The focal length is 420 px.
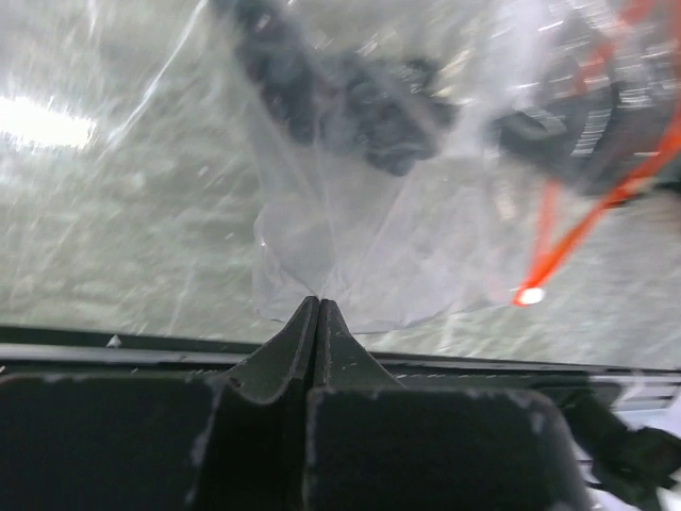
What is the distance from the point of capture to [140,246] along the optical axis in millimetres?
245

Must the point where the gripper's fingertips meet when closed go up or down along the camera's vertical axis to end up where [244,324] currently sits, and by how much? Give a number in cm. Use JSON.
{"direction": "down", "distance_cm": 3.0}

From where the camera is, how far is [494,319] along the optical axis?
406 mm

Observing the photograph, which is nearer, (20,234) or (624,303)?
(20,234)

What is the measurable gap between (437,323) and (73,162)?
0.981ft

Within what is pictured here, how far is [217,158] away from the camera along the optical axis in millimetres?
237

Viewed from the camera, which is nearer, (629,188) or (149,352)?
(629,188)

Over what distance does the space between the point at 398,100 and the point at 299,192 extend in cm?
8.5

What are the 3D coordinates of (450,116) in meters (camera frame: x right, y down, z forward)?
(0.075, -0.095, 0.279)

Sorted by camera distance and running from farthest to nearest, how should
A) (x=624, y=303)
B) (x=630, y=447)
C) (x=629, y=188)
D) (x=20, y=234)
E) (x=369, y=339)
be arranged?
(x=624, y=303) → (x=630, y=447) → (x=369, y=339) → (x=629, y=188) → (x=20, y=234)

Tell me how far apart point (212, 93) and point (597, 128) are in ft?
0.75

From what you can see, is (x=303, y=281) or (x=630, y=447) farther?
(x=630, y=447)

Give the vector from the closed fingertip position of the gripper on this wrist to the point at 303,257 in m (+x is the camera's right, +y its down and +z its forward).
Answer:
(-0.019, -0.018, 0.142)

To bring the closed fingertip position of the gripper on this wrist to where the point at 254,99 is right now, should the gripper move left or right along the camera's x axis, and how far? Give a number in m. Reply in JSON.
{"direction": "left", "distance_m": 0.041}

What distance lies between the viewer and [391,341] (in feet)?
1.20

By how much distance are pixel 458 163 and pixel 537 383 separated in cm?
32.9

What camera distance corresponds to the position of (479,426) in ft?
0.10

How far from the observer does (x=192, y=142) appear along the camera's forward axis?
228 mm

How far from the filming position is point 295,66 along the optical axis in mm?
230

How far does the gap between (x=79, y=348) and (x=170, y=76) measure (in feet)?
0.58

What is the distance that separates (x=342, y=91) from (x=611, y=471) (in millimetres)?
487

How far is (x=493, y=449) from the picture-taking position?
30mm

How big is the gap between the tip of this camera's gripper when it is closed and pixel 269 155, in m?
0.13

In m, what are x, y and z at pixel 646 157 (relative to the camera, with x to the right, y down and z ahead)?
(0.178, -0.058, 0.238)

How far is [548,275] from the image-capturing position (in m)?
0.40

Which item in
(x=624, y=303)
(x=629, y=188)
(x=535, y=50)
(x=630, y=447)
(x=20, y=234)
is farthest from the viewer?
(x=624, y=303)

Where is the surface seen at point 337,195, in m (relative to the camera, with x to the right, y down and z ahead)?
(-0.001, -0.042, 0.280)
